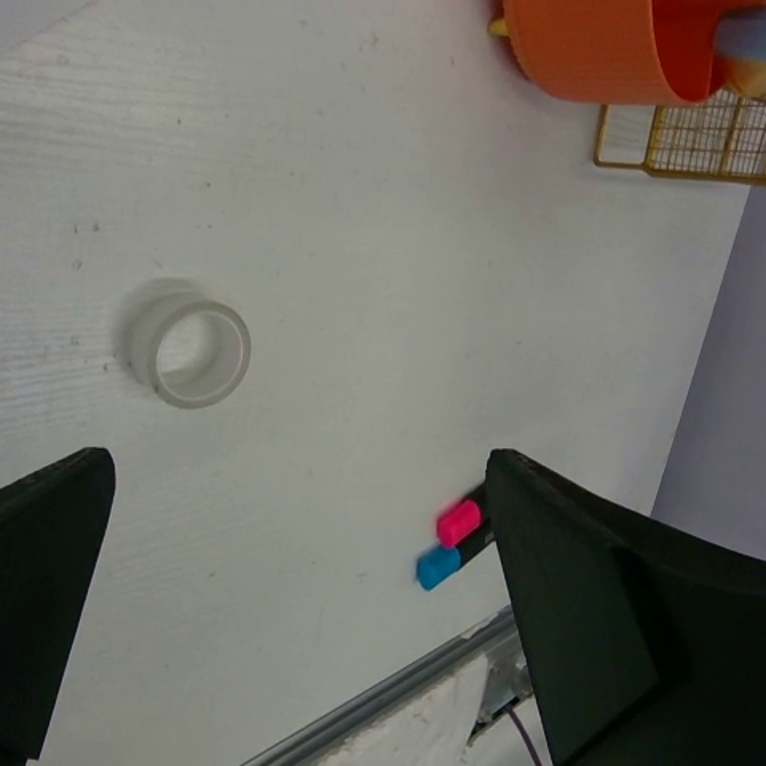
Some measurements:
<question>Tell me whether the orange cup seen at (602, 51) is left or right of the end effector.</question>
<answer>Right</answer>
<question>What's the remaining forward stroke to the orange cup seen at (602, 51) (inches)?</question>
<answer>9.5 inches</answer>
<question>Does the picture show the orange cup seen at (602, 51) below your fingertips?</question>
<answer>No</answer>
